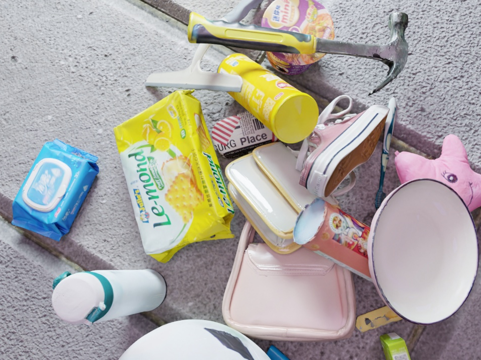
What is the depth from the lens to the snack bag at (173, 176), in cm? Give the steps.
Opposite edges: (169, 94), (215, 239)
True size across the line of sight ~ 23.8 cm
Apparent size = sqrt((215 - 169)**2 + (239 - 94)**2) = 152 px
Focal length ~ 460 px
Depth = focal length * true size / apparent size = 460 * 23.8 / 152 = 72.0 cm
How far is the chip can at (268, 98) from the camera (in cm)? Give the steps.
Opposite edges: (217, 69), (313, 129)
True size across the line of sight ~ 16.9 cm
Apparent size = sqrt((313 - 217)**2 + (129 - 69)**2) = 113 px
Depth = focal length * true size / apparent size = 460 * 16.9 / 113 = 68.8 cm
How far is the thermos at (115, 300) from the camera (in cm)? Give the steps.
Opposite edges: (51, 298), (165, 295)
True size across the line of sight ~ 15.7 cm
Apparent size = sqrt((165 - 51)**2 + (298 - 295)**2) = 114 px
Depth = focal length * true size / apparent size = 460 * 15.7 / 114 = 63.4 cm
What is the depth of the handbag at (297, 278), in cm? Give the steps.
Opposite edges: (222, 298), (355, 298)
True size across the line of sight ~ 20.3 cm
Apparent size = 355 - 222 = 133 px
Depth = focal length * true size / apparent size = 460 * 20.3 / 133 = 70.2 cm
